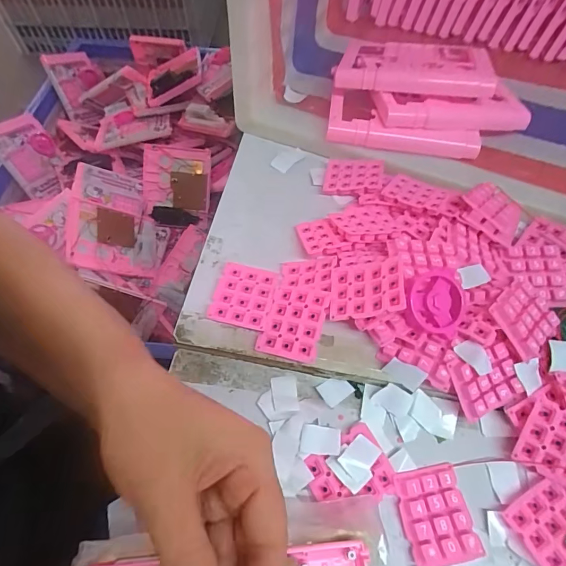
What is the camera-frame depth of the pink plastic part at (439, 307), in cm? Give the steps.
Edges: (437, 269), (437, 336)
True span across the line of sight: about 5.2 cm
Span in pixels = 336 - 269 = 67 px
Focal length: about 390 px
Distance = focal length * true span / span in pixels = 390 * 5.2 / 67 = 30.3 cm
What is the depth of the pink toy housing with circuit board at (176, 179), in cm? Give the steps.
Edges: (177, 146), (178, 208)
True span across the line of sight: about 13.0 cm
Span in pixels = sqrt((178 - 177)^2 + (208 - 146)^2) = 62 px
Distance = focal length * true span / span in pixels = 390 * 13.0 / 62 = 81.8 cm
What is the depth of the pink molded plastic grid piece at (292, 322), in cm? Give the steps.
Edges: (306, 286), (286, 359)
True span across the line of sight: about 6.2 cm
Span in pixels = sqrt((306 - 286)^2 + (359 - 286)^2) = 76 px
Distance = focal length * true span / span in pixels = 390 * 6.2 / 76 = 31.8 cm
